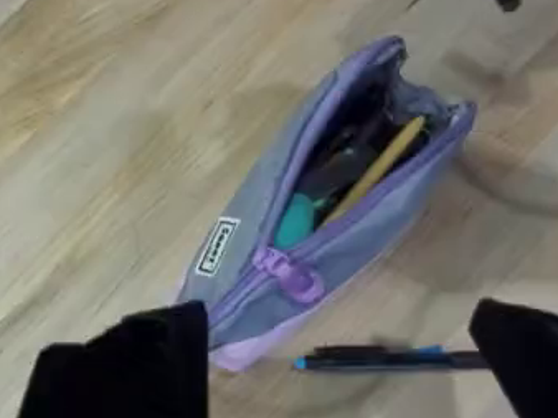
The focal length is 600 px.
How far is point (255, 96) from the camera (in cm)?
44.7
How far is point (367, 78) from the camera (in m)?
0.353
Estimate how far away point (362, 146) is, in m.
0.396
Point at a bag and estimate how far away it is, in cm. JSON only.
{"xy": [261, 285], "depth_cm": 33.0}
